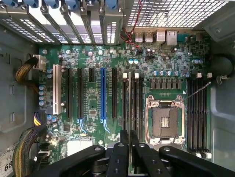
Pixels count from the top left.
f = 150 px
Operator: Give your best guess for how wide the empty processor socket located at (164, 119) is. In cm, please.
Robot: It measures about 4.8 cm.
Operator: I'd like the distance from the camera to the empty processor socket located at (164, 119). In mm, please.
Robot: It's roughly 272 mm from the lens.
